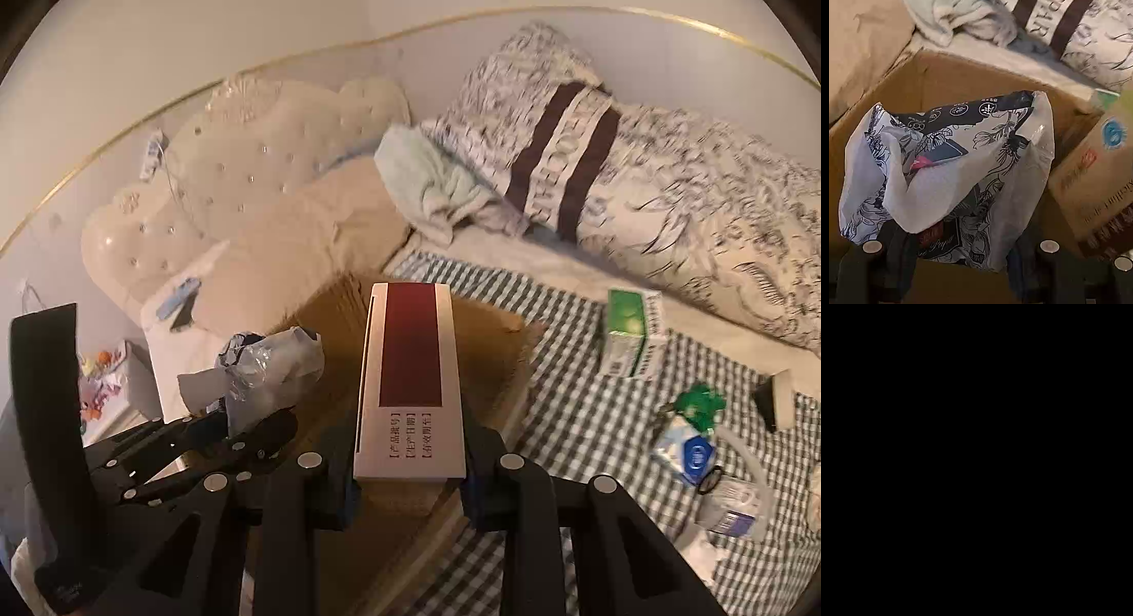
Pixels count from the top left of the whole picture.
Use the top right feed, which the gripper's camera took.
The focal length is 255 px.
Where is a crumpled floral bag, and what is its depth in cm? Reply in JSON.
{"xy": [953, 165], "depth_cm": 8.9}
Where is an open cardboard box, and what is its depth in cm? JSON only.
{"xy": [928, 83], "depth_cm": 29.7}
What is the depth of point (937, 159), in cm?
9.3
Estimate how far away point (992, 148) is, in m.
0.087
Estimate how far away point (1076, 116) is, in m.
0.254
